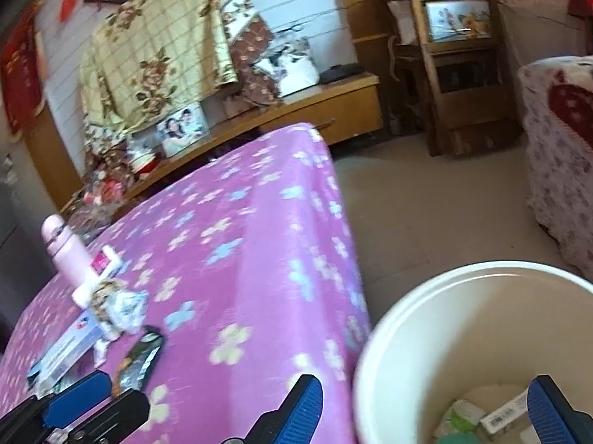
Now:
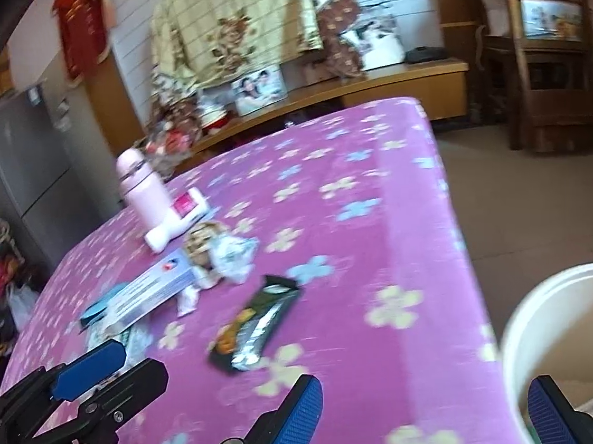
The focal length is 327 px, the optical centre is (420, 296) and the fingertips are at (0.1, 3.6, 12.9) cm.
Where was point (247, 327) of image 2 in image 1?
[129, 373]
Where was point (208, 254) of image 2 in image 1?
[107, 311]
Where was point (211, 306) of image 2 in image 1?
[115, 357]
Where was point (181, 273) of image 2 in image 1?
[90, 330]
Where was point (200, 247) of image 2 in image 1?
[102, 305]
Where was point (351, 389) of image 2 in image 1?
[193, 424]
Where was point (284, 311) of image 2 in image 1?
[157, 356]
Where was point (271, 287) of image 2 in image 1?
[146, 336]
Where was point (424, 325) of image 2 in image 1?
[248, 360]
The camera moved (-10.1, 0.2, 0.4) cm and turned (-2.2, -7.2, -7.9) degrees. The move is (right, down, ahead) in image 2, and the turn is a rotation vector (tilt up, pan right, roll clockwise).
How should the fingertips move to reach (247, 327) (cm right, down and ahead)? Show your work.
Same point in image 1: (129, 373)
Lens distortion: too large to triangulate
Depth by eye ≈ 20.6 cm
Right of the camera ≈ -12.2 cm
Down from the camera ≈ 2.2 cm
From the fingertips = (right, down, depth) − fingertips = (-12.2, 2.2, 20.6) − (0.1, 3.6, 12.9) = (-12.3, -1.4, 7.7) cm
Would closing now pinch that exact spot? no
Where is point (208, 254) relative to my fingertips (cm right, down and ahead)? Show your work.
Same point in image 1: (107, 311)
Lens distortion: too large to triangulate
Depth by eye ≈ 27.4 cm
Right of the camera ≈ -21.1 cm
Down from the camera ≈ -4.1 cm
From the fingertips = (right, down, depth) − fingertips = (-21.1, -4.1, 27.4) − (0.1, 3.6, 12.9) = (-21.2, -7.7, 14.5) cm
Would closing now pinch that exact spot? no
